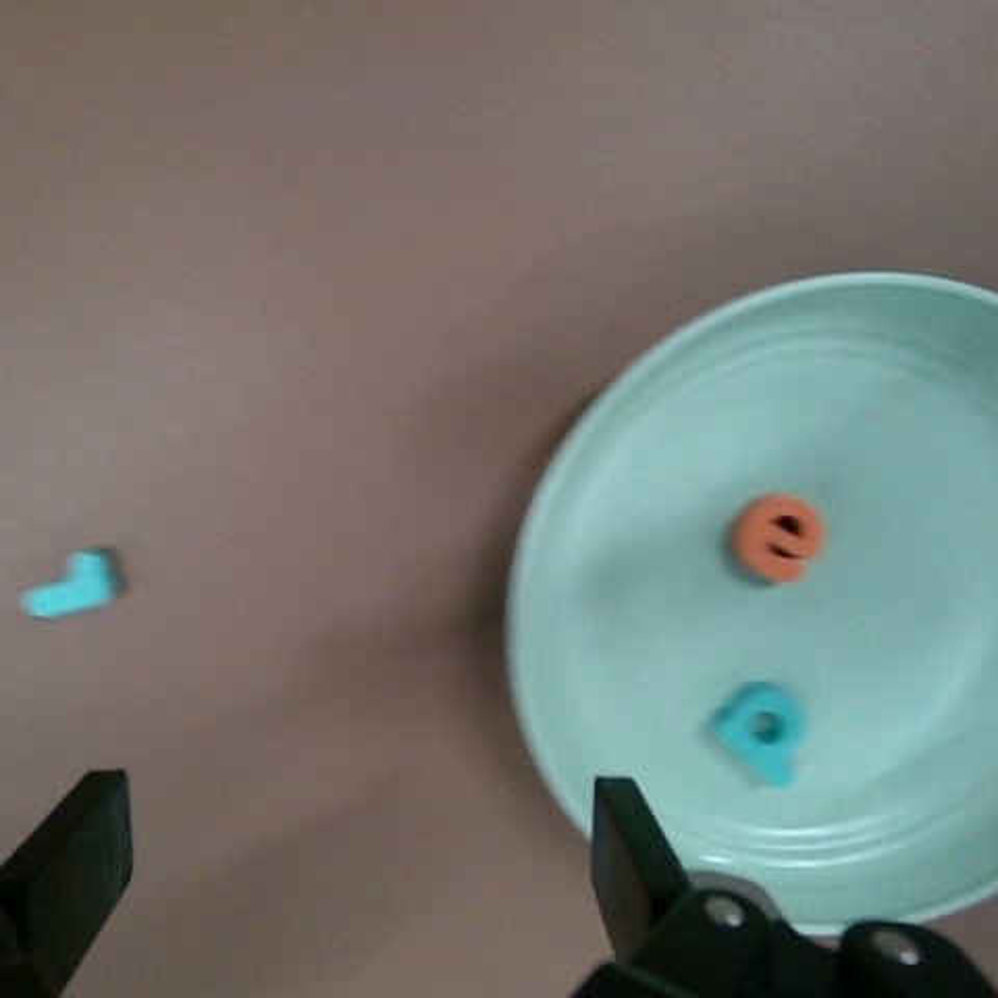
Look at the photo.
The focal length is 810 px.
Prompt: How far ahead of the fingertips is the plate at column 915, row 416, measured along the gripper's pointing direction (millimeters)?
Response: 87 mm ahead.

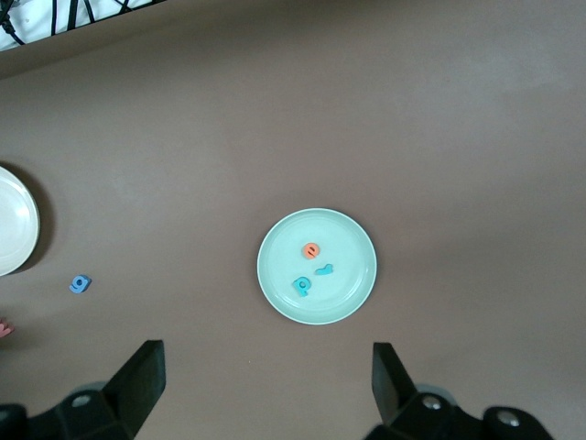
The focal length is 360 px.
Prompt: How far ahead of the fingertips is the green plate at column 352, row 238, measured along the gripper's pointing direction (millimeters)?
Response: 433 mm ahead.

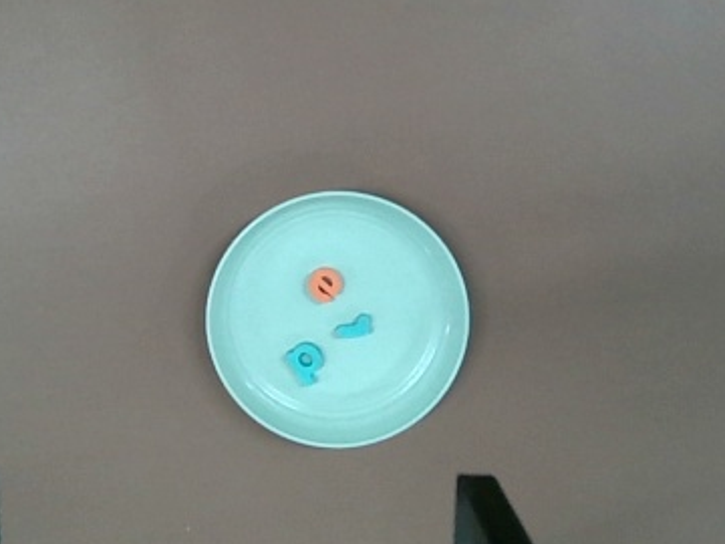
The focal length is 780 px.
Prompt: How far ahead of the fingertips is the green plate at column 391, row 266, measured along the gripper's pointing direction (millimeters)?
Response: 435 mm ahead.

